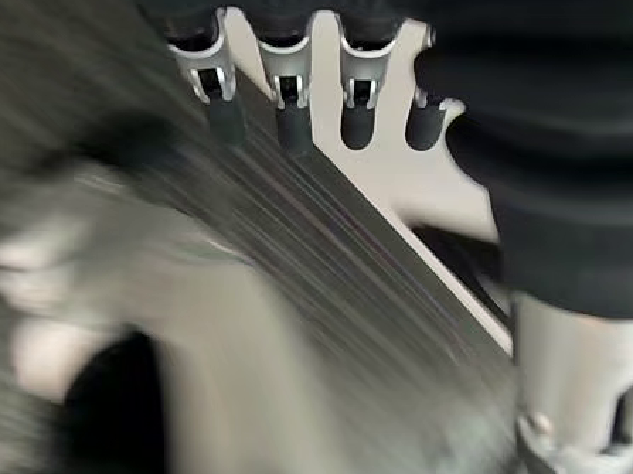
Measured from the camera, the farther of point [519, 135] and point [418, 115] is point [418, 115].
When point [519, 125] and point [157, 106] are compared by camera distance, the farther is point [157, 106].
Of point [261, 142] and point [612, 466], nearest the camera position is point [612, 466].
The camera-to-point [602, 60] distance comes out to 4.8 cm.
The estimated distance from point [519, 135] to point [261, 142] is 65.2 cm.
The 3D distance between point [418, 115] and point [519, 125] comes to 9.2 cm.
